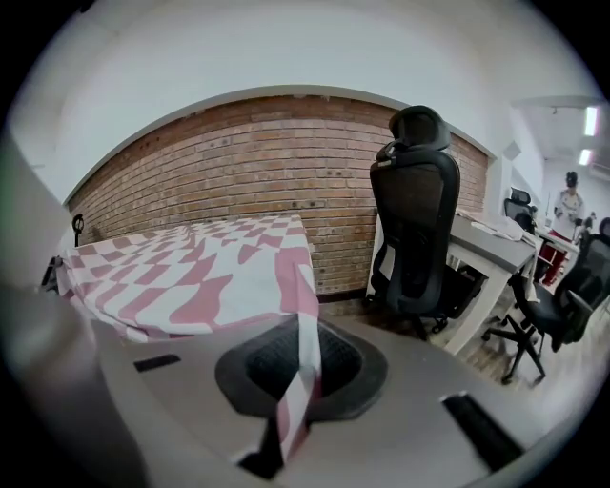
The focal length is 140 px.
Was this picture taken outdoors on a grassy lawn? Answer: No, it's indoors.
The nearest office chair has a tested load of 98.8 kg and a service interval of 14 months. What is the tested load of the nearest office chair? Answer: The nearest office chair has a tested load of 98.8 kg.
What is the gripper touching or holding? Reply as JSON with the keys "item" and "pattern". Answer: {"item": "cloth", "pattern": "pink and white checks"}
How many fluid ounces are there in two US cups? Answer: There are 16 US fluid ounces in two US cups.
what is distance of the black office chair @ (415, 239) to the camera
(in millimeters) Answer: Roughly 482 mm.
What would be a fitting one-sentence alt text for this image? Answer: A fisheye view from a gripper shows a pink-and-white checked cloth, a brick wall and black office chairs in a bright room.
